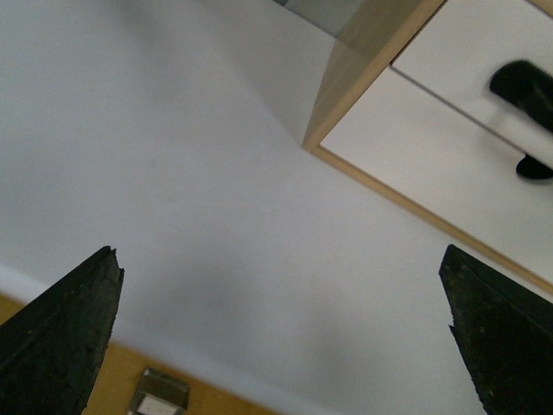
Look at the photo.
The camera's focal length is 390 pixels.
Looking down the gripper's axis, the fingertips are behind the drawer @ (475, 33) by 199 mm.
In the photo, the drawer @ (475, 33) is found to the right of the gripper.
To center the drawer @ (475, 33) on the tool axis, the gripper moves 150 mm right and 25 mm up.
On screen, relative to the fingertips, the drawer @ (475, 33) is higher.
